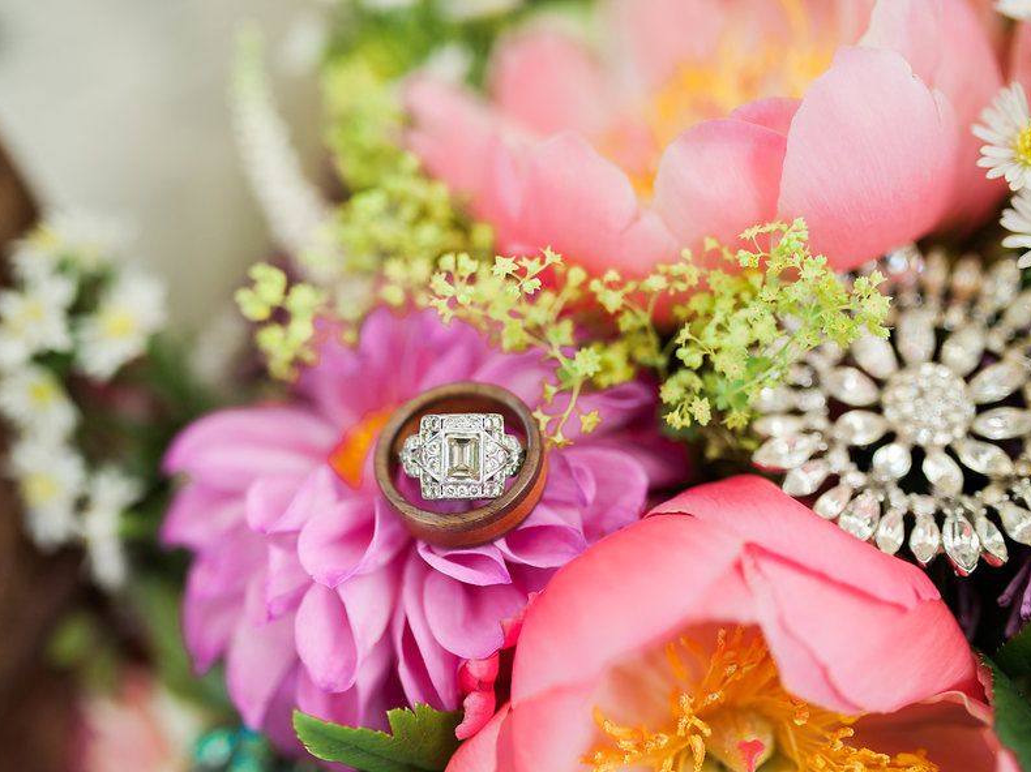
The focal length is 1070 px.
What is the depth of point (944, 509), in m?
0.15
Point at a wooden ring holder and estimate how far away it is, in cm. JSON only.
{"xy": [478, 515], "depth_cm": 14.1}
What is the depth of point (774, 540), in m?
0.13
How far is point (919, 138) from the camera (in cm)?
14.2
